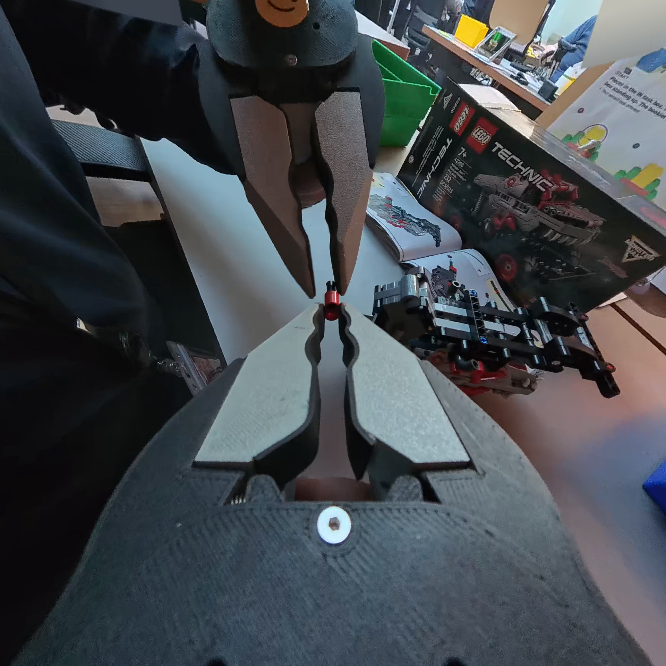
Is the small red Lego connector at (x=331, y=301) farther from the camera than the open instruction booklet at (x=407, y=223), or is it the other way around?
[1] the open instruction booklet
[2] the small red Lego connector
1

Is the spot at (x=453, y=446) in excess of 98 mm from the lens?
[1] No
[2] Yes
1

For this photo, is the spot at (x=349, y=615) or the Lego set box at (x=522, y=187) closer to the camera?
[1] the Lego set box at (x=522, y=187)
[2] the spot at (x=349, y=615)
2

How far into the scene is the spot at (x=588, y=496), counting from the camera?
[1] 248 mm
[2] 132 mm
1

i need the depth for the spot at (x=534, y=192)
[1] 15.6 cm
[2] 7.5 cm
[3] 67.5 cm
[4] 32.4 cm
4

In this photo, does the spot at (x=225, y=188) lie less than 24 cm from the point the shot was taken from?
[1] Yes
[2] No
2

